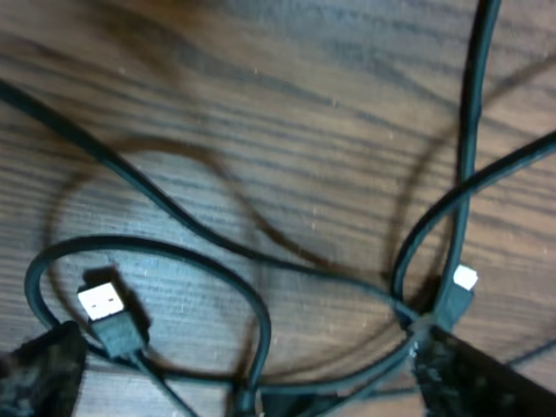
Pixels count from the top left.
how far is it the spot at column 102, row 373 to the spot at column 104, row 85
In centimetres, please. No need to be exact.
Approximately 11 centimetres.
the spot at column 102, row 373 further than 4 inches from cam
Yes.
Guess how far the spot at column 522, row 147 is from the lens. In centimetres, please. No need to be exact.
Approximately 13 centimetres.
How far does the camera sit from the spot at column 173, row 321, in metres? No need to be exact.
Approximately 0.14 metres.
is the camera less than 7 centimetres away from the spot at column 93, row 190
No.
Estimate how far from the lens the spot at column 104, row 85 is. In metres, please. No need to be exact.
Approximately 0.10 metres.
